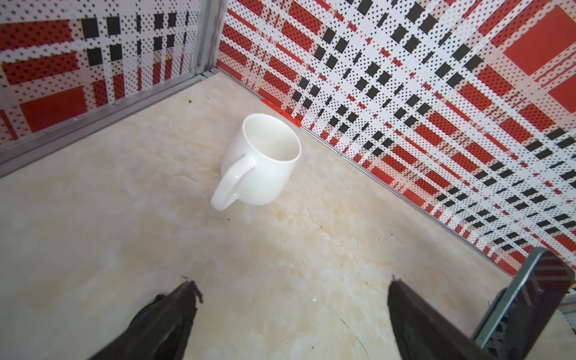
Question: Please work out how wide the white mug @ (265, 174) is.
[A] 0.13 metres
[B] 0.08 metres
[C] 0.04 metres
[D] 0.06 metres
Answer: B

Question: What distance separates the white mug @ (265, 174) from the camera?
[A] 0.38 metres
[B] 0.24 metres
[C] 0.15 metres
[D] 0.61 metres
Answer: B

